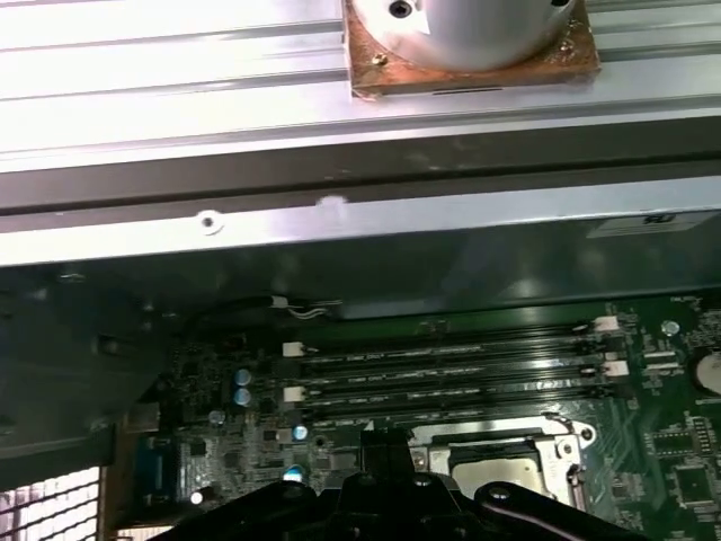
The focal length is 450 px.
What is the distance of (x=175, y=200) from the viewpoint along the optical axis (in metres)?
0.084

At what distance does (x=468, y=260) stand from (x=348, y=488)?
0.260 ft

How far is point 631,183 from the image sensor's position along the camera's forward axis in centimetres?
8.2

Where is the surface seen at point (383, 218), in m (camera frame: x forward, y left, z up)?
(0.081, -0.005, 0.010)

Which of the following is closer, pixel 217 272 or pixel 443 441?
pixel 217 272

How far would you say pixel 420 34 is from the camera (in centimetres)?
26.1

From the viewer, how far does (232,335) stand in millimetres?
226

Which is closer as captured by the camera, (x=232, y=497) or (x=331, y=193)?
(x=331, y=193)

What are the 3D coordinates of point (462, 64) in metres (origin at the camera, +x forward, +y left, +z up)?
(0.270, -0.063, 0.128)

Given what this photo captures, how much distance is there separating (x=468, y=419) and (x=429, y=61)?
0.209 m

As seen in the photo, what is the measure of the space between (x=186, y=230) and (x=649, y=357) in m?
0.228

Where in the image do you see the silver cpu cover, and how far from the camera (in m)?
[567,449], 0.204 m

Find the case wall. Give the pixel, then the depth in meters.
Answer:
[337,225], 0.081 meters

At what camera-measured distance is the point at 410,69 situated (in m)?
0.278

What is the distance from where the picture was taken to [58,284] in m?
0.116

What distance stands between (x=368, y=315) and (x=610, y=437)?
0.420ft

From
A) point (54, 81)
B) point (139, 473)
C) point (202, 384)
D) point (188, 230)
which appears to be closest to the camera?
point (188, 230)

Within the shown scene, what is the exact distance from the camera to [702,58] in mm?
280

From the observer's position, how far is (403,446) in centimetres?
13.8
